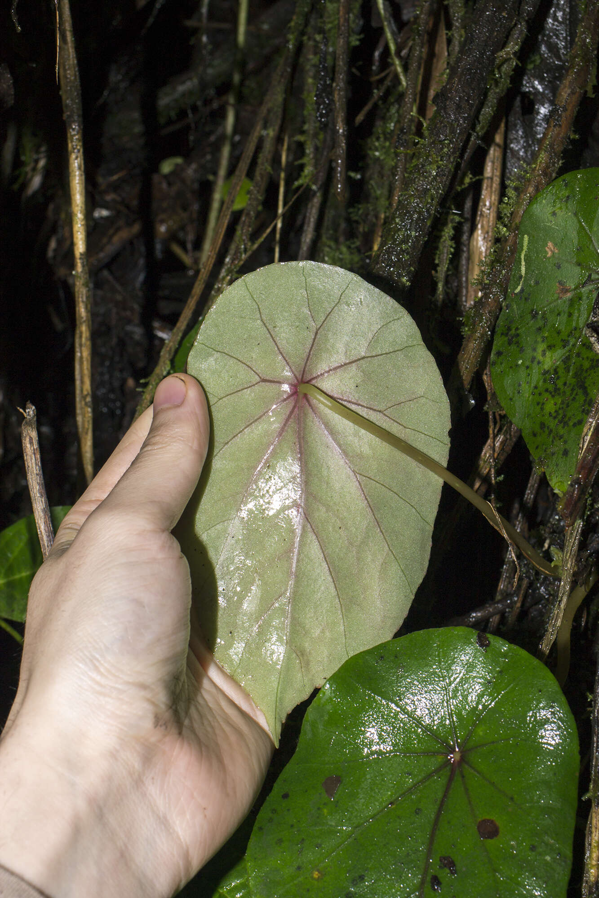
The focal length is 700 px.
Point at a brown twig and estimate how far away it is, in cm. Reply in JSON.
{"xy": [486, 211], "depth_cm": 32.1}
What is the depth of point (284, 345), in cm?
25.1
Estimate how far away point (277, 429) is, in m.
0.253
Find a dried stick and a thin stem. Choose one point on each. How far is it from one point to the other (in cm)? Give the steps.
Dried stick: at (37, 477), depth ≈ 30.5 cm
Thin stem: at (434, 469), depth ≈ 24.8 cm
Difference in the image plane ≈ 16.3 cm
Depth difference = 30.5 − 24.8 = 5.7 cm
Straight-line distance = √(difference in the image plane² + depth difference²) = √(16.3² + 5.7²) = 17.3 cm
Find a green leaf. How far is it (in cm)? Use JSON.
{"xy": [308, 477], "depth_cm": 25.4}
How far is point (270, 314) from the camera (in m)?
0.249
